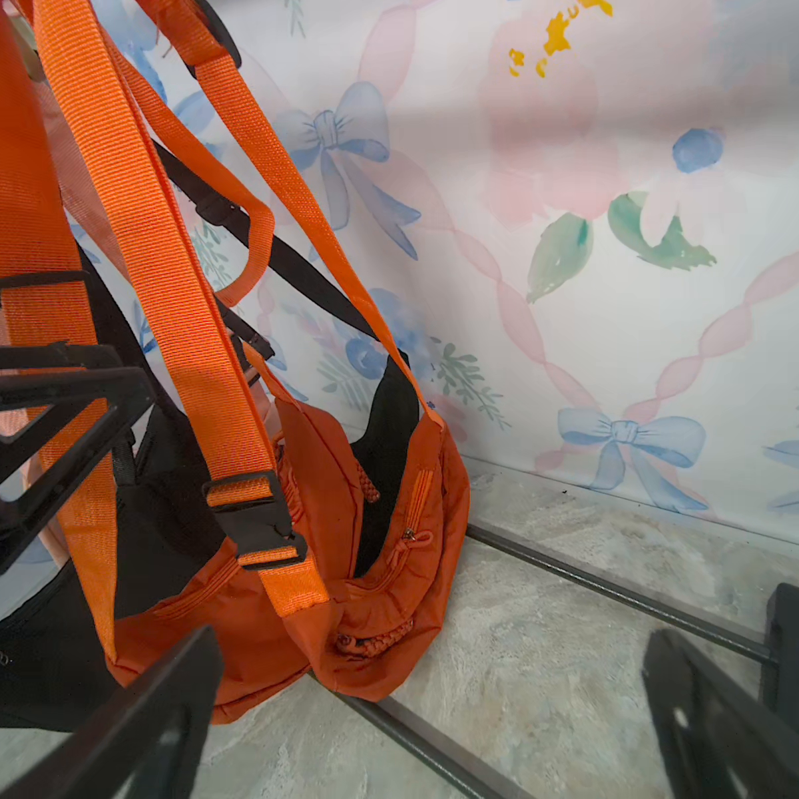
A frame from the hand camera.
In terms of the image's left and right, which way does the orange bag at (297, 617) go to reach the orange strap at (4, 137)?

left

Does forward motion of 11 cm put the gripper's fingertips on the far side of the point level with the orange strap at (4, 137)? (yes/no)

No.

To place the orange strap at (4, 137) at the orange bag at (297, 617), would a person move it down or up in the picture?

down

